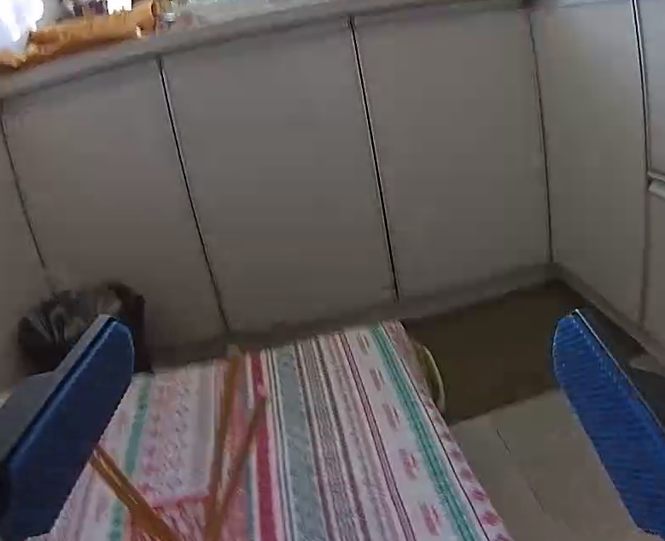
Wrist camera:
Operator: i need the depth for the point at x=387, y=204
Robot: 44.6 in.
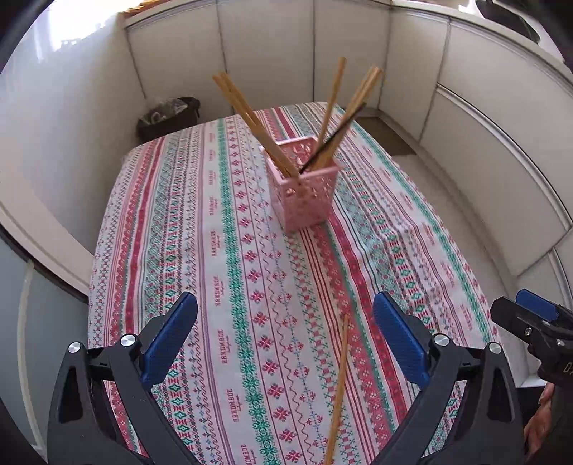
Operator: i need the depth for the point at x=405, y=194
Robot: 13.4 in.
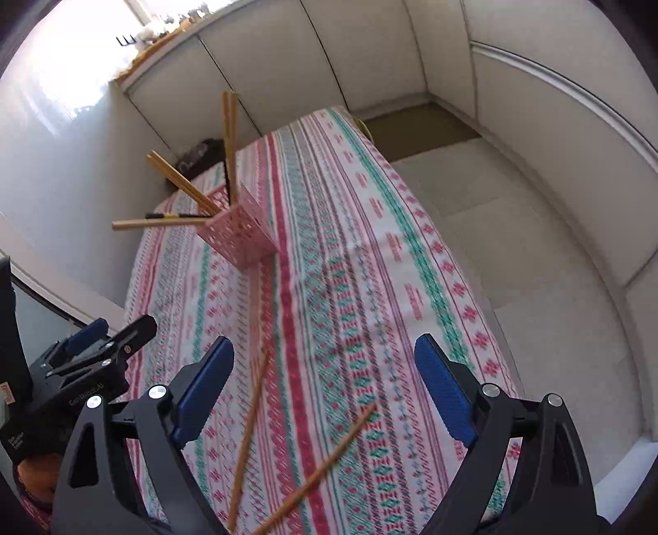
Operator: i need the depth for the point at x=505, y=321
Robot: 17.8 in.
